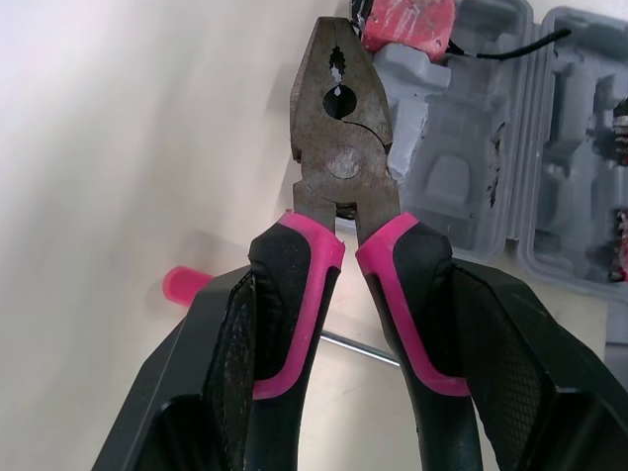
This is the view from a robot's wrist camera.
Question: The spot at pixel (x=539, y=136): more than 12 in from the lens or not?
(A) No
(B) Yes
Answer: A

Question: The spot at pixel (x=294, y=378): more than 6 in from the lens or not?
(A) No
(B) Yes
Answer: A

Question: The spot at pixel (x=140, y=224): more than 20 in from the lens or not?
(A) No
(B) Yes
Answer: A

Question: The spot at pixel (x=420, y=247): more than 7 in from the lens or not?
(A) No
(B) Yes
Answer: A

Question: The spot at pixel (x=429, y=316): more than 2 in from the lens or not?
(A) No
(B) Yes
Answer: B

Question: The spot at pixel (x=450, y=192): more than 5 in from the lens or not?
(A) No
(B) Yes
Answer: B

